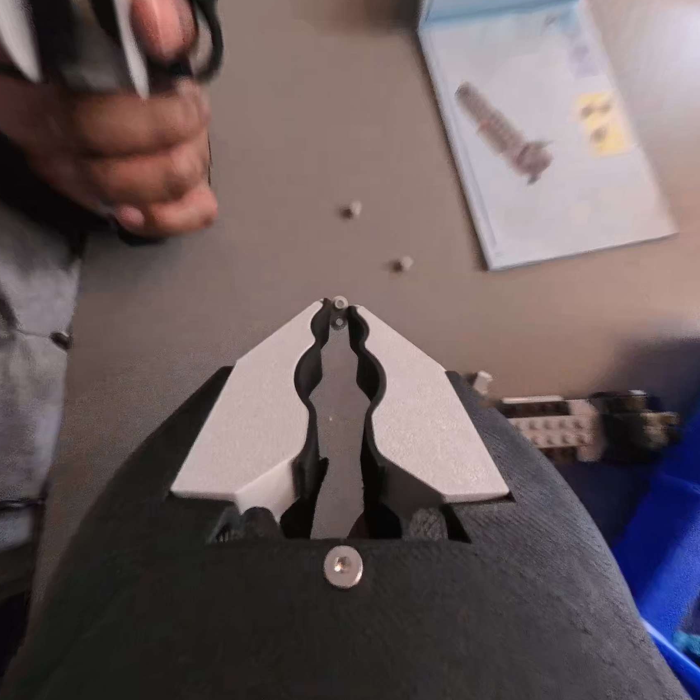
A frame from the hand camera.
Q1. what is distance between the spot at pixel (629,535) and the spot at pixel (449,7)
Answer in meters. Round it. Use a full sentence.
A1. The distance separating the spot at pixel (629,535) and the spot at pixel (449,7) is roughly 0.35 m.

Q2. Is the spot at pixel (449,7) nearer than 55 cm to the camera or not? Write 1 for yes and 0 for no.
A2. 1

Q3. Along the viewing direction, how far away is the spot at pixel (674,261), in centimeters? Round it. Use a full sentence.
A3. The range from the camera to the spot at pixel (674,261) is 22 cm.

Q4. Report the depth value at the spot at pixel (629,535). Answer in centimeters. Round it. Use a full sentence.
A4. Seen from the camera, the spot at pixel (629,535) lies at a depth of 16 cm.

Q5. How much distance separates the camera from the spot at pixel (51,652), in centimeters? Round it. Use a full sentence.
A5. Looking through the camera, the spot at pixel (51,652) is about 5 cm away.

